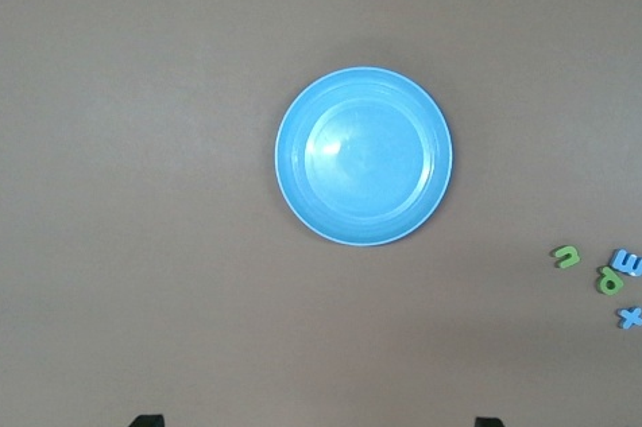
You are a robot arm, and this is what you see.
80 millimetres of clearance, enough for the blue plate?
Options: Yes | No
No
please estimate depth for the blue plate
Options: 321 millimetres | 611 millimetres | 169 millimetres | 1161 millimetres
611 millimetres
